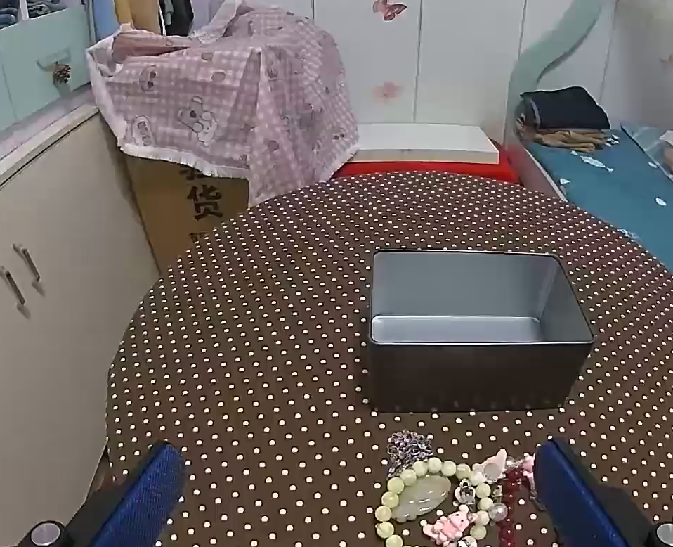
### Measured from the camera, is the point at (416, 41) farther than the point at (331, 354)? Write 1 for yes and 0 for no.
1

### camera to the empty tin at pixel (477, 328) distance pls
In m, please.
0.337

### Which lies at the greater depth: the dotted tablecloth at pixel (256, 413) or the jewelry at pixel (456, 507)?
dotted tablecloth

